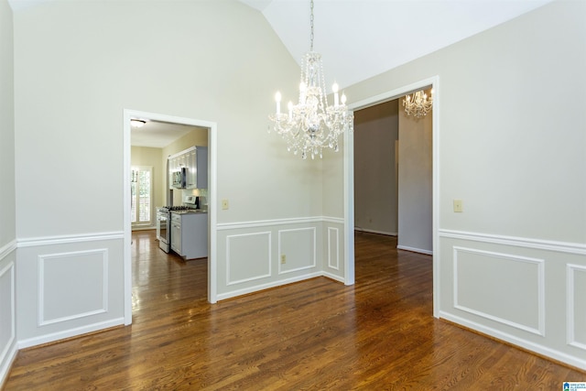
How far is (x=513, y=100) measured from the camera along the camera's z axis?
2.39m

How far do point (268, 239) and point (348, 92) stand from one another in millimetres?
2257

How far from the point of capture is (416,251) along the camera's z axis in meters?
5.90

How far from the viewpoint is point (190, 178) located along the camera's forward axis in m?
6.37

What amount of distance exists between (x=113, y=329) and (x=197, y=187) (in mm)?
3772

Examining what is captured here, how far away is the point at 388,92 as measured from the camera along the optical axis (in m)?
3.30

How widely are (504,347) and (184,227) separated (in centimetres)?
493

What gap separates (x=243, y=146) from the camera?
11.7ft

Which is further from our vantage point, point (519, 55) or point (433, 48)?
point (433, 48)

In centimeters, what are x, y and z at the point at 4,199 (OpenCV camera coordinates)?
(-206, 3, 203)

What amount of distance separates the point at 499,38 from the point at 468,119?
0.69 metres

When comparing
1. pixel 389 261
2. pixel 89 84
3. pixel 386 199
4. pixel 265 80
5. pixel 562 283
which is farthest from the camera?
pixel 386 199

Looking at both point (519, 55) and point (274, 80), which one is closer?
point (519, 55)

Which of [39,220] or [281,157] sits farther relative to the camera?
[281,157]

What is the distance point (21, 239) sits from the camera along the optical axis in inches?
92.4

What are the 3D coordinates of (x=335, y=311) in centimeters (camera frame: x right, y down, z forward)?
(46, 126, 309)

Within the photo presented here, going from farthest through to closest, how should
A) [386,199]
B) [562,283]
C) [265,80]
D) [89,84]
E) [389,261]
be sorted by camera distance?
[386,199] > [389,261] > [265,80] > [89,84] > [562,283]

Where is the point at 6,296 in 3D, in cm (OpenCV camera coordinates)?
(-209, 74, 208)

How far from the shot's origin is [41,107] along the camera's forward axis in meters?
2.42

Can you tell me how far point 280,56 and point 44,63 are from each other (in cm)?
257

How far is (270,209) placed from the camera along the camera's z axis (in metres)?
3.84

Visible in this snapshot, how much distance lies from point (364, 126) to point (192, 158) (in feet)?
17.0

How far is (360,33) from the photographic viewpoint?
322cm
